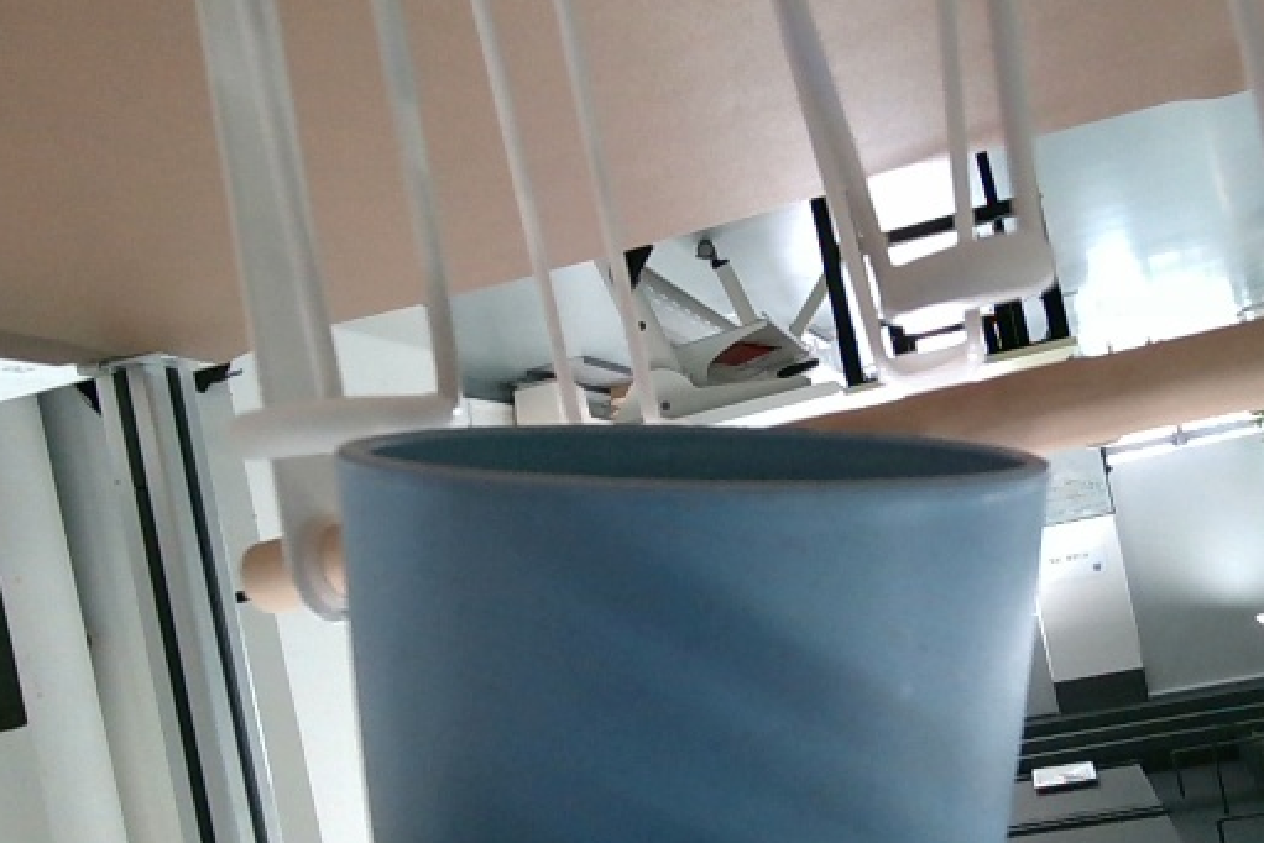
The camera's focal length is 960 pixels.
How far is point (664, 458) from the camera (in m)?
0.14
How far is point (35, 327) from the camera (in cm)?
49.1
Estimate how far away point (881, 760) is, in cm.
8.9
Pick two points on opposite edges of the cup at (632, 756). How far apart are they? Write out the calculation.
Physical size: about 6.6 cm
Edges: (367, 756), (1015, 756)
Size in pixels = 1015 - 367 = 648 px
